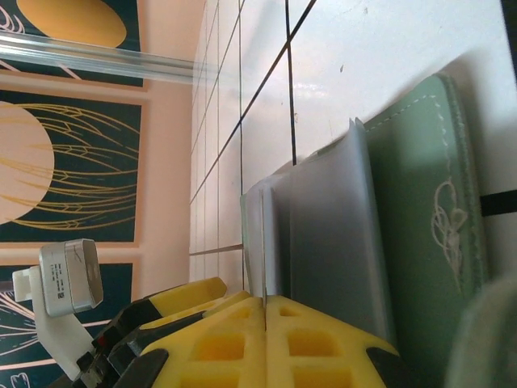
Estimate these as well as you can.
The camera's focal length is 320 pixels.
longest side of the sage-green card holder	0.056 metres
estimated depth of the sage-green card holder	0.071 metres
